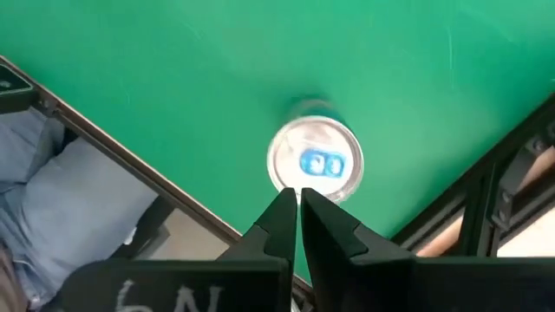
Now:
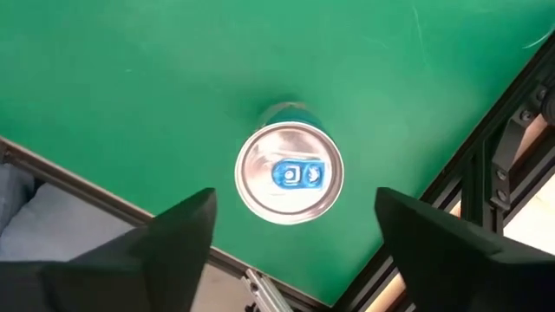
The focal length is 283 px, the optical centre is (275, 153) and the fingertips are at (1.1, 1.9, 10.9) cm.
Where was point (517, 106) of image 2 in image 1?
[531, 135]
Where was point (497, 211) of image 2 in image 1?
[495, 230]
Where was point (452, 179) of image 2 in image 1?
[458, 195]
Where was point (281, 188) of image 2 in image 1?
[306, 174]
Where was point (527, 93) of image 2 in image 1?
[544, 124]
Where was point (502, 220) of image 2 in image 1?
[499, 240]
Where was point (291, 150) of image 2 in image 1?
[318, 142]
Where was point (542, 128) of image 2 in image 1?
[552, 160]
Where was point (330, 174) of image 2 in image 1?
[351, 168]
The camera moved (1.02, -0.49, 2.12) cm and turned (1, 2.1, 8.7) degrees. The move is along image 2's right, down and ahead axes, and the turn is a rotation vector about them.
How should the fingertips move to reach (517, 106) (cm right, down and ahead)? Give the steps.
Same point in image 1: (531, 135)
Lens distortion: small, but the shift is too small to rely on once the turn is undone
Depth by eye ≈ 23.0 cm
Right of the camera ≈ 20.0 cm
Down from the camera ≈ -3.9 cm
From the fingertips = (right, down, depth) − fingertips = (20.0, -3.9, 23.0) − (1.1, 1.9, 10.9) = (18.9, -5.8, 12.1) cm
Between the fingers? no
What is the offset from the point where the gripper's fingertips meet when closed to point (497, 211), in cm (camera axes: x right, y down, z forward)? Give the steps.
Same point in image 1: (495, 230)
Lens distortion: small
With the camera's turn undone = (495, 230) rotated by (-1, -2.1, -8.7) degrees = (489, 200)
Disparity in y = 200 − 211 = -11 px
Pixels from centre = 200 − 153 = 47 px
Depth = (focal length × move down − pixels from centre × move ahead) / disparity = (283 × (-0.49) − 47 × 2.12) / (-11) = (-138.67 − 99.64) / (-11) = -238.31 / (-11) = 21.7 cm
Right of the camera ≈ 17.3 cm
Down from the camera ≈ 4.6 cm
From the fingertips = (right, down, depth) − fingertips = (17.3, 4.6, 21.7) − (1.1, 1.9, 10.9) = (16.2, 2.7, 10.8) cm
Between the fingers? no
